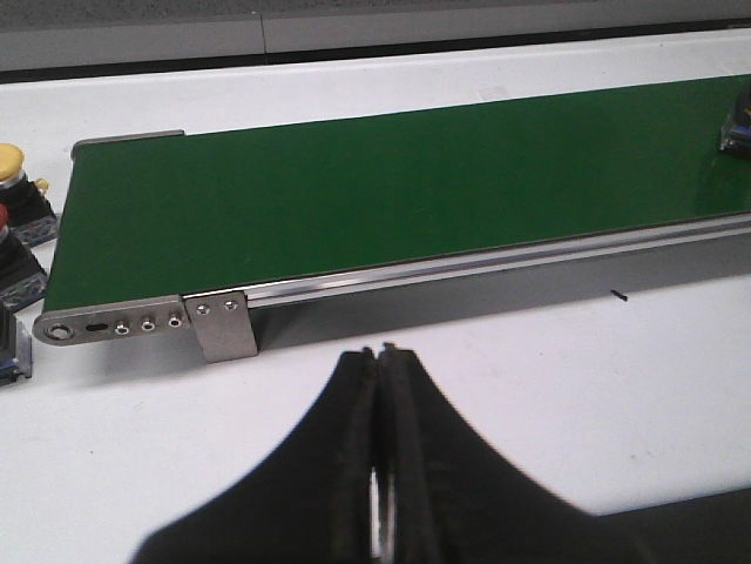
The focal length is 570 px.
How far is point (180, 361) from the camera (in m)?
0.381
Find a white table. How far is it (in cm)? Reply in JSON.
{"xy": [658, 387], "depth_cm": 37.6}
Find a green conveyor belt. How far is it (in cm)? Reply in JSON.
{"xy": [386, 194], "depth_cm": 38.9}
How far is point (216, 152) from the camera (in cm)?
41.5
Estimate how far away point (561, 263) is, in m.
0.380
